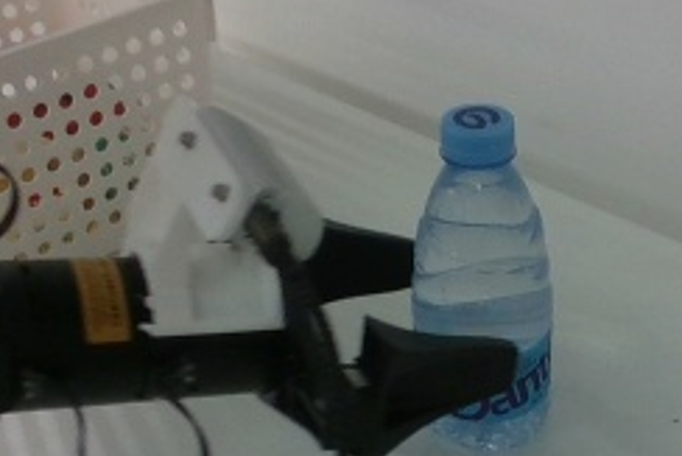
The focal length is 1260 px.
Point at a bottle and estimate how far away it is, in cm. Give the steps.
Location: (482, 281)
Edges: (482, 104), (482, 451)
Size in pixels = 451 − 104 = 347 px
Actual size ≈ 16.1 cm
Distance from the camera = focal length × actual size / size in pixels = 1260 × 16.1 / 347 = 58.5 cm
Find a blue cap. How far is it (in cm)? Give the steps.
Location: (476, 124)
Edges: (443, 135), (512, 135)
Size in pixels = 512 − 443 = 69 px
Actual size ≈ 2.9 cm
Distance from the camera = focal length × actual size / size in pixels = 1260 × 2.9 / 69 = 53.0 cm
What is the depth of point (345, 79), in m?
0.954
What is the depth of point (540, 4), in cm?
79.2
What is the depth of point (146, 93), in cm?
70.5
